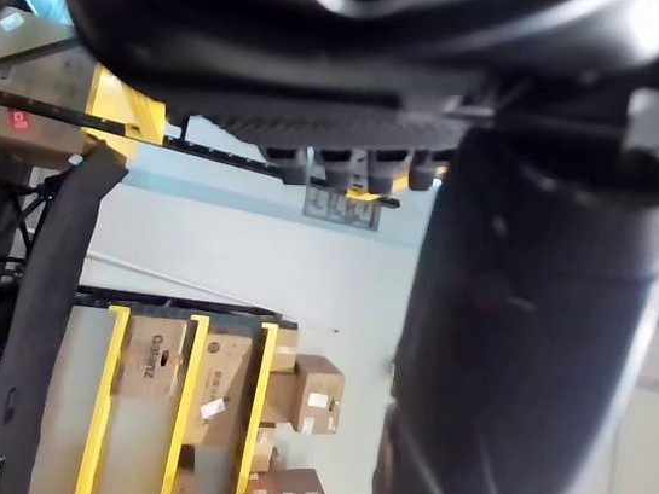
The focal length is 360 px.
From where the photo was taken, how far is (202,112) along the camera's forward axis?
62 mm

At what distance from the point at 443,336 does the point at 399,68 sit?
41 mm

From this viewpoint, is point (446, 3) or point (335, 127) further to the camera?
point (335, 127)

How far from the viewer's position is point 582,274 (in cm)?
4.7

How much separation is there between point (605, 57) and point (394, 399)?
0.207ft

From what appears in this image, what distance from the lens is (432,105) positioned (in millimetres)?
52

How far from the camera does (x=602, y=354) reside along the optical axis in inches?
1.84

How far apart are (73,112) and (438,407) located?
48.71 inches

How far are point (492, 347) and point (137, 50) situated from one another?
65 millimetres

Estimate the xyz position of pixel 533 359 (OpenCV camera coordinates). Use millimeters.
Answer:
(29, 16, 50)

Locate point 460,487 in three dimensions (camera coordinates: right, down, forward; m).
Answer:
(0.022, 0.040, 0.060)

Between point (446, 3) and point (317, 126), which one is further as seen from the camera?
point (317, 126)

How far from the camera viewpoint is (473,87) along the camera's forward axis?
4.9 cm

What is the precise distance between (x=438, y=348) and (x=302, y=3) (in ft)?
0.17

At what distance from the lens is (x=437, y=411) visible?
0.06 m

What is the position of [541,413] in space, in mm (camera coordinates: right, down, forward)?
(31, 24, 51)

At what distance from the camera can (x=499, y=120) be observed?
5.3 centimetres

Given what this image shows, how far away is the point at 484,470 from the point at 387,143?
0.06m

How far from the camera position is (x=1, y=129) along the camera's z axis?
137.3cm

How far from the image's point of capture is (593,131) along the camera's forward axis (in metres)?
0.05
